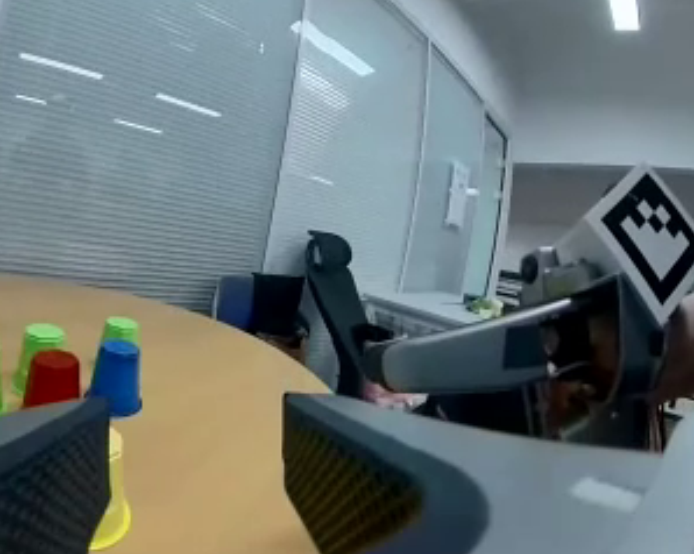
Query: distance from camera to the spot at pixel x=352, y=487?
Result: Depth: 3.2 inches.
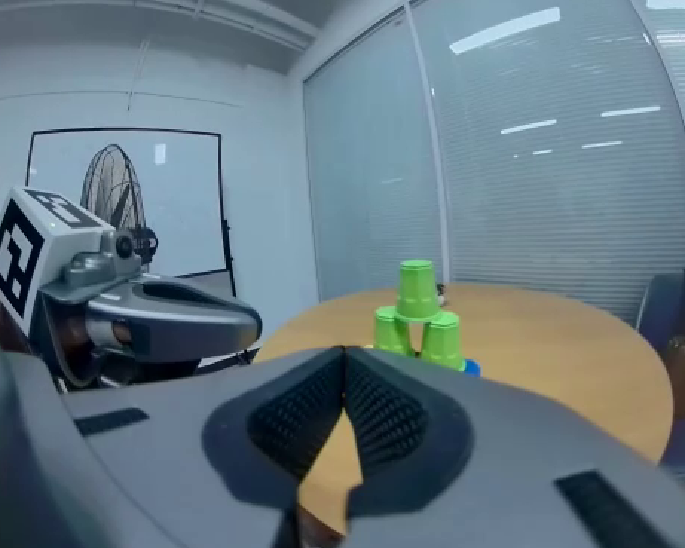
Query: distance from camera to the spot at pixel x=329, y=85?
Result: Depth: 52.8 inches.
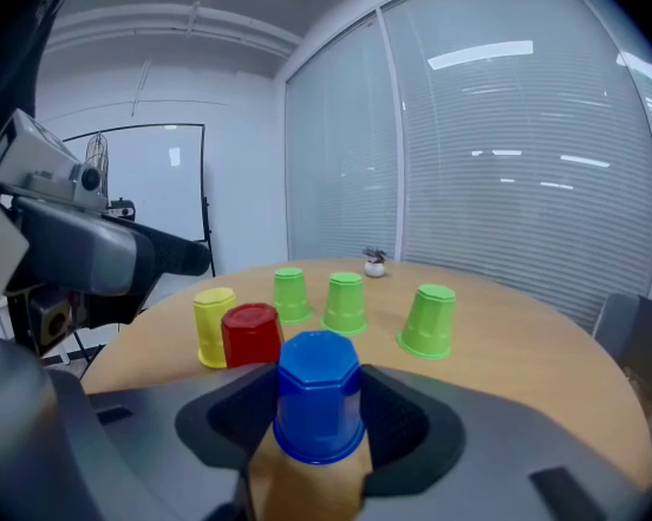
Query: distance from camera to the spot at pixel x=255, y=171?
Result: Depth: 58.5 inches.
